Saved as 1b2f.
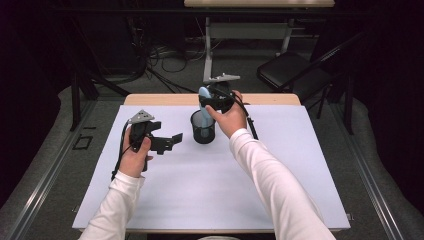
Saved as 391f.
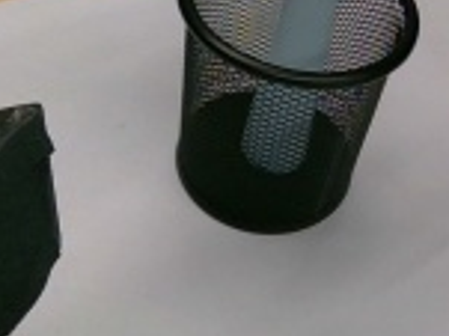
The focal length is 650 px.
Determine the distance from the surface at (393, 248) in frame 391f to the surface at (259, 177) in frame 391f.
I'd say 7.6 cm.
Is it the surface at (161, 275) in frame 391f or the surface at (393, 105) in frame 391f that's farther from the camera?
It's the surface at (393, 105) in frame 391f.
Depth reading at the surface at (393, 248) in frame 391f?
Close to 28.8 cm.
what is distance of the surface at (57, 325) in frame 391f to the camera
I'd say 25.7 cm.
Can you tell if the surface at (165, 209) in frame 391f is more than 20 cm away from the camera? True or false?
True.
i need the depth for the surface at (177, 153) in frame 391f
It's about 30.7 cm away.
